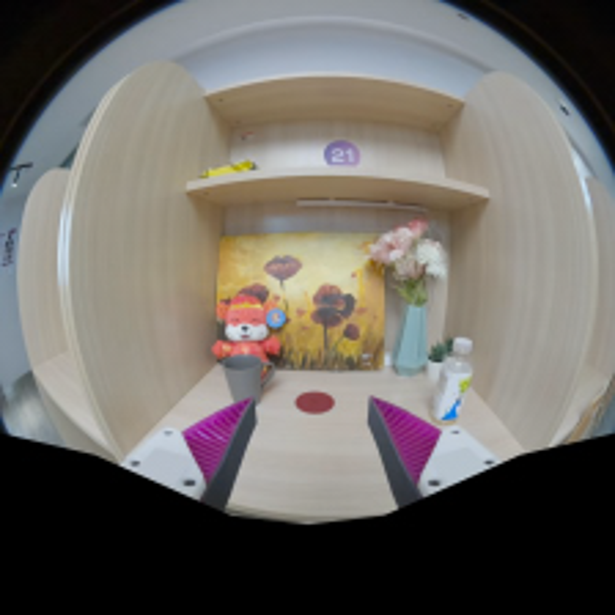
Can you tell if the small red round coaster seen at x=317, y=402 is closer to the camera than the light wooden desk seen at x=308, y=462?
No.
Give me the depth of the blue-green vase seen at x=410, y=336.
About 59.4 cm.
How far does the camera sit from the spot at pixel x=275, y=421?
About 45.2 cm.
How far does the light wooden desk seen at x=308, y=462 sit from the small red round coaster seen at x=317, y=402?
About 19.0 cm.
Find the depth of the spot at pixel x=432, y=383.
About 57.8 cm.
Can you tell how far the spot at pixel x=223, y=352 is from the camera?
About 60.0 cm.
